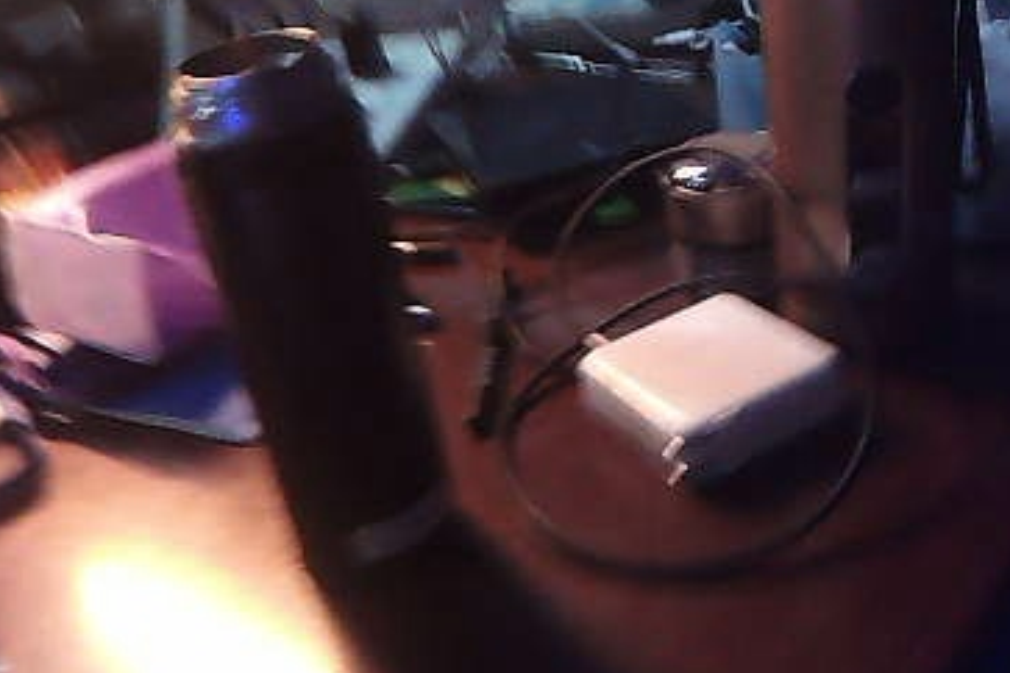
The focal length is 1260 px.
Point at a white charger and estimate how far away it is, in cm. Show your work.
Pixel: (713, 385)
Edge pixels: (617, 427), (822, 340)
Apparent span = √((822 - 617)² + (427 - 340)²) = 223 px
Physical span ≈ 8.8 cm
Distance = focal length × physical span / apparent span = 1260 × 8.8 / 223 = 49.7 cm
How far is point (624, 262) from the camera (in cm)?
65.3
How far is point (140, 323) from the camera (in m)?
0.592
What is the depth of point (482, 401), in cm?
55.4
